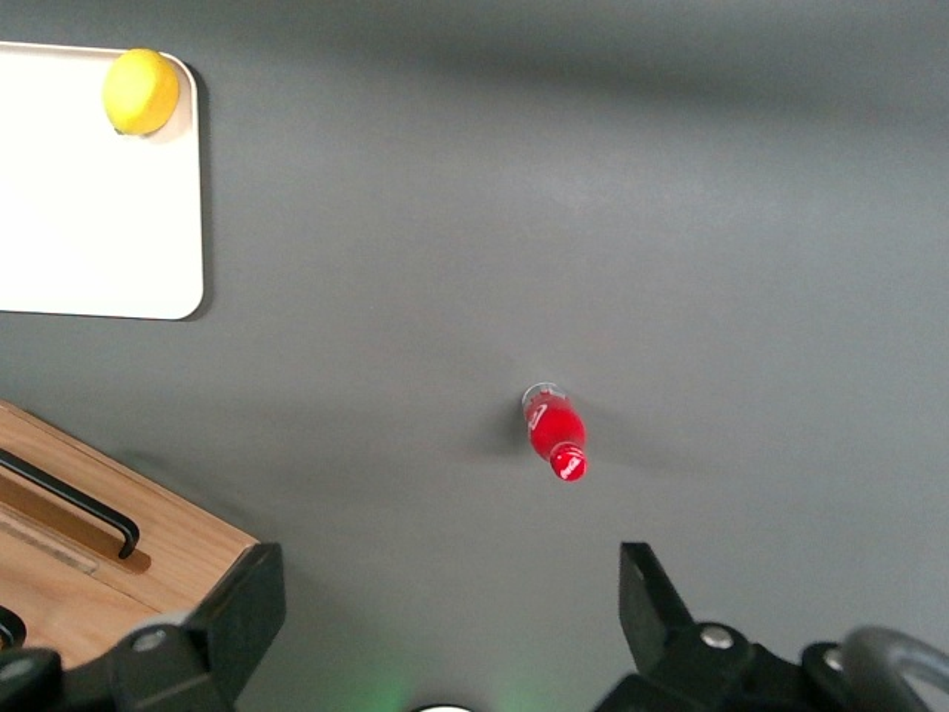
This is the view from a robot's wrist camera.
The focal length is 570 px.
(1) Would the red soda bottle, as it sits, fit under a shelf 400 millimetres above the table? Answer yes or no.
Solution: Yes.
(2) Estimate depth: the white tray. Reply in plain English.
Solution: Roughly 590 millimetres from the viewpoint.
